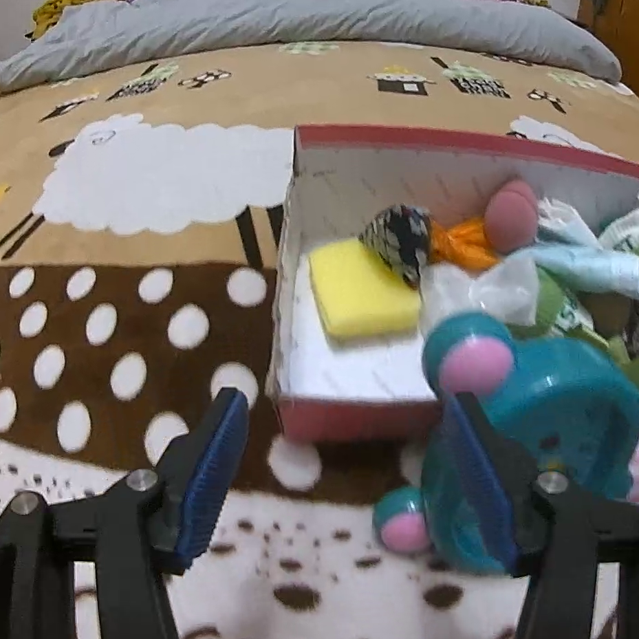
**Someone directly in front of the camera, looking back at it, wants to face the teal plastic toy. Should they turn left or right?**
Left

**One person says the teal plastic toy is left of the yellow sponge in the camera view; another says right. Which word did the correct person use: left or right?**
Right

**If you crop this photo from the bottom edge upward, is the teal plastic toy the last of the two to be cut away, compared with the yellow sponge?**
No

